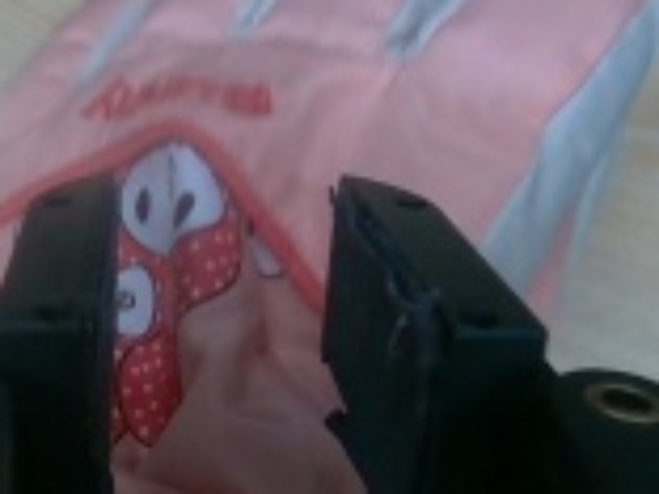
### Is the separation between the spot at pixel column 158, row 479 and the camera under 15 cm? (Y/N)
Y

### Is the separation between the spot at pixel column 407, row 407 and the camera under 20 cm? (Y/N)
Y

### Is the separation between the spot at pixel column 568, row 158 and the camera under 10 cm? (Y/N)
N

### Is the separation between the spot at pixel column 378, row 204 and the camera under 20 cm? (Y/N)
Y

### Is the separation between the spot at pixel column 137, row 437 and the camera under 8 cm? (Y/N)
N

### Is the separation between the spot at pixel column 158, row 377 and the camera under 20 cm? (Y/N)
Y

